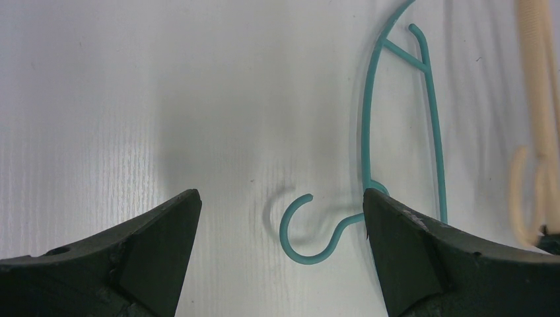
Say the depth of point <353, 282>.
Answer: 27.2cm
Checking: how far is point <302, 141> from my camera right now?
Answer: 24.8cm
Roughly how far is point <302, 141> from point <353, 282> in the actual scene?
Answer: 14.4cm
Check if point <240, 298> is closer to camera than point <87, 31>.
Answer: no
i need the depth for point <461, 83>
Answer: 30.3cm
